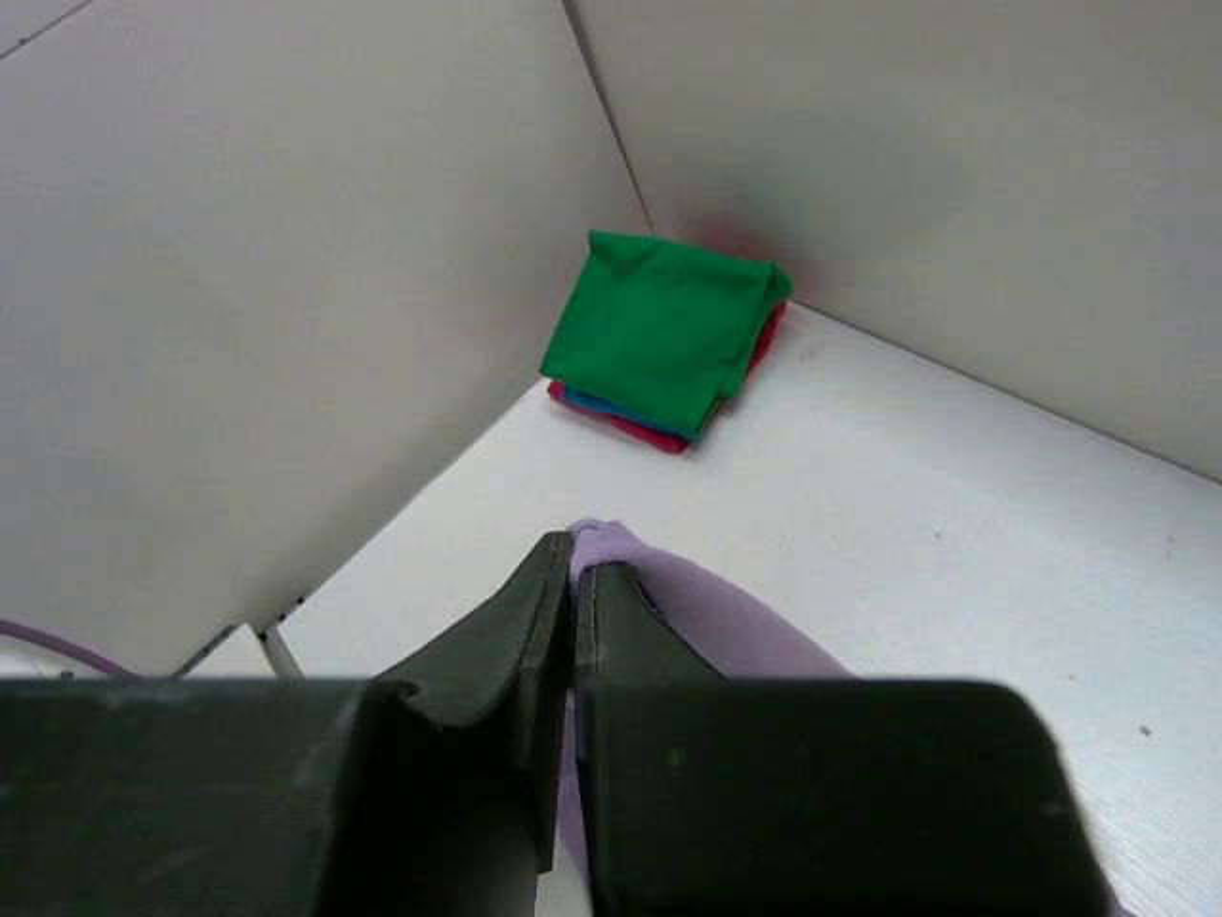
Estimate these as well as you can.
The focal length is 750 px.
Question: Grasp planning: width of the cloth at pixel (x=663, y=319)? Answer in cm. Roughly is fine.
Answer: That'd be about 23 centimeters.

Question: In this picture, how far from the camera is the cloth at pixel (x=663, y=319)? Answer in cm. Roughly is fine.
Answer: Roughly 83 centimeters from the viewpoint.

